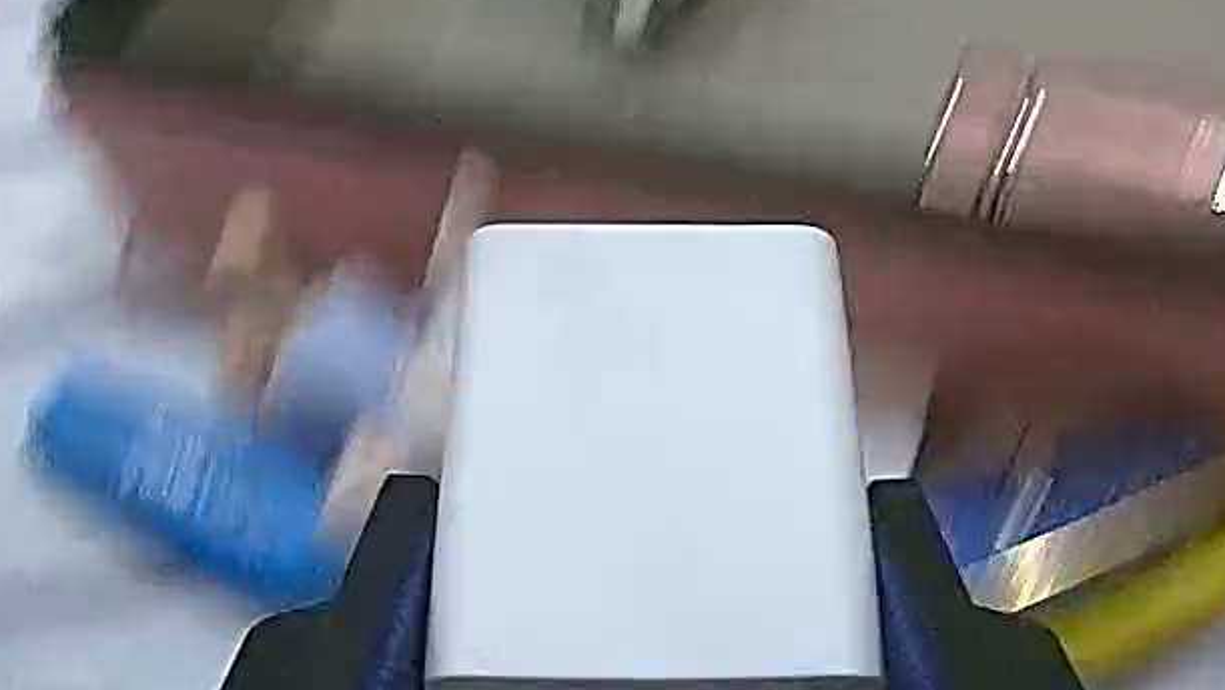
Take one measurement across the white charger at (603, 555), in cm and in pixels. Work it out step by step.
Physical size ≈ 4.0 cm
Endpoints: (436, 555), (871, 555)
Size in the image = 871 - 436 = 435 px
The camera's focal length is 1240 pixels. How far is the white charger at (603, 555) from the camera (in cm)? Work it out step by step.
Depth = focal length · physical size / size in the image = 1240 · 4.0 / 435 = 11.4 cm
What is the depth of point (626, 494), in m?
0.112
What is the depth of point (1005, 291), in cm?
18.7
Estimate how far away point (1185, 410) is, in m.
0.190
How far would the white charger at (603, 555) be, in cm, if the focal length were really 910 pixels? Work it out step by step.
Depth = focal length · physical size / size in the image = 910 · 4.0 / 435 = 8.4 cm
